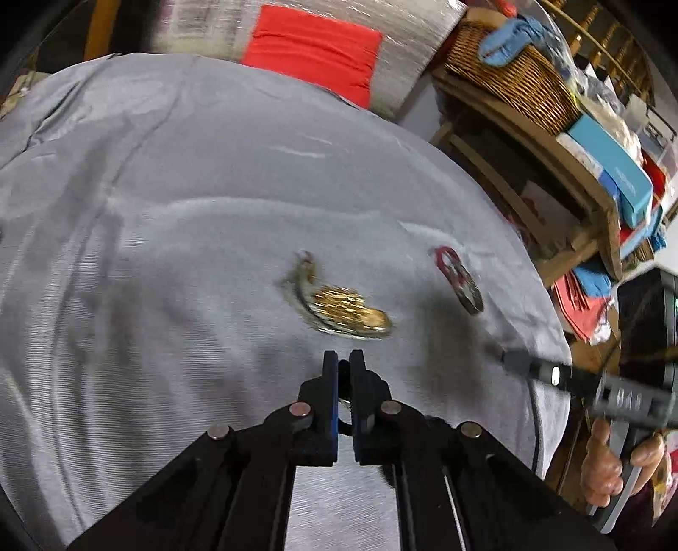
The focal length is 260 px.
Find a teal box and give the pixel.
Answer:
(610,169)

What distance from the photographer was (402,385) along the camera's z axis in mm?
169

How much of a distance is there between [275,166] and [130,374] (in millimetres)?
243

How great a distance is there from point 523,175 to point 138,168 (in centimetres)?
106.2

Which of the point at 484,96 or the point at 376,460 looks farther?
the point at 484,96

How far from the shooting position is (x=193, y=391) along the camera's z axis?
0.392 feet

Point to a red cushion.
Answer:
(313, 54)

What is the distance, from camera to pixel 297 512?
0.10 m

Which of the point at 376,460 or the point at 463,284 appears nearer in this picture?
the point at 376,460

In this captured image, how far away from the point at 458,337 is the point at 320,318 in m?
0.13

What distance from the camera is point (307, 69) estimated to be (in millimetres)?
511

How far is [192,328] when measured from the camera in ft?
0.46

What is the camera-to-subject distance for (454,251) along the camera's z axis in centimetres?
28.2

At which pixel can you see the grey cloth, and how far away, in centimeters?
(169, 254), 16.1 centimeters

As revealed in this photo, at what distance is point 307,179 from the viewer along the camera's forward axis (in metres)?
0.26

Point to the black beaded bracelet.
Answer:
(345,419)

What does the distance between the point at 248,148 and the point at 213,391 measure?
27.0cm

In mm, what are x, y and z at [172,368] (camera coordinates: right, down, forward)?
(-94, 44, 121)

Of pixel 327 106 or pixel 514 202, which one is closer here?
pixel 327 106

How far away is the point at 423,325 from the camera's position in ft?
0.67

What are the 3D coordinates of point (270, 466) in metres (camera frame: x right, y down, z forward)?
(-0.017, 0.044, 0.053)

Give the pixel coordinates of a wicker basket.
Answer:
(512, 71)
